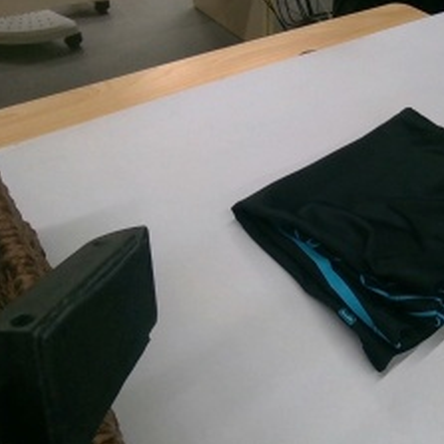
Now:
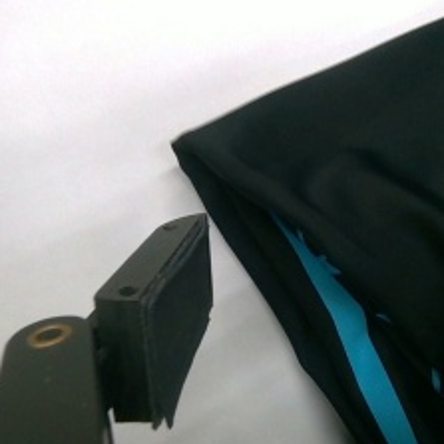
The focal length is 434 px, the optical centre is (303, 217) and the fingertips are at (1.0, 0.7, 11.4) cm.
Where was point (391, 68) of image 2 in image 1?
[331, 165]
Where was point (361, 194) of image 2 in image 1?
[321, 214]
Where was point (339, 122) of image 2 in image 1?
[309, 189]
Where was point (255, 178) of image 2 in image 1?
[275, 213]
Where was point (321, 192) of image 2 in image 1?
[304, 213]
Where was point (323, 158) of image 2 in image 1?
[303, 203]
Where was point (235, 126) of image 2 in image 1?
[264, 194]
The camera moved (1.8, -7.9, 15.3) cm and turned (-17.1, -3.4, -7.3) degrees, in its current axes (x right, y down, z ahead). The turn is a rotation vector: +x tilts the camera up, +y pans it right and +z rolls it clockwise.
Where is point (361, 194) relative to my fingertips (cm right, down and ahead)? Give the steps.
Same point in image 1: (321, 214)
Lens distortion: small
With the camera's turn undone = (321, 214) rotated by (17.1, 3.4, 7.3) degrees = (357, 84)
Disparity in y = 84 - 194 = -110 px
Pixels from centre = 84 - 217 = -133 px
Depth = (focal length * move down - pixels from centre * move ahead) / disparity = (434 * (-7.9) - (-133) * 15.3) / (-110) = (-3428.6 - (-2034.9)) / (-110) = -1393.7 / (-110) = 12.7 cm
Right of the camera = (x - centre x) * depth / focal length = (361 - 303) * 12.7 / 434 = 1.7 cm
Down from the camera = (y - centre y) * depth / focal length = (194 - 217) * 12.7 / 434 = -0.7 cm
Offset = (right, down, depth) - fingertips = (1.7, -0.7, 12.7) - (1.0, 0.7, 11.4) = (0.7, -1.4, 1.3) cm
Between the fingers? no
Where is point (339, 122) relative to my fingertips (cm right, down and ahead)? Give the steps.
Same point in image 1: (309, 189)
Lens distortion: small
With the camera's turn undone = (309, 189) rotated by (17.1, 3.4, 7.3) degrees = (349, 55)
Disparity in y = 55 - 122 = -67 px
Pixels from centre = 55 - 217 = -162 px
Depth = (focal length * move down - pixels from centre * move ahead) / disparity = (434 * (-7.9) - (-162) * 15.3) / (-67) = (-3428.6 - (-2478.6)) / (-67) = -950 / (-67) = 14.2 cm
Right of the camera = (x - centre x) * depth / focal length = (339 - 303) * 14.2 / 434 = 1.2 cm
Down from the camera = (y - centre y) * depth / focal length = (122 - 217) * 14.2 / 434 = -3.1 cm
Offset = (right, down, depth) - fingertips = (1.2, -3.1, 14.2) - (1.0, 0.7, 11.4) = (0.2, -3.8, 2.8) cm
Between the fingers? no
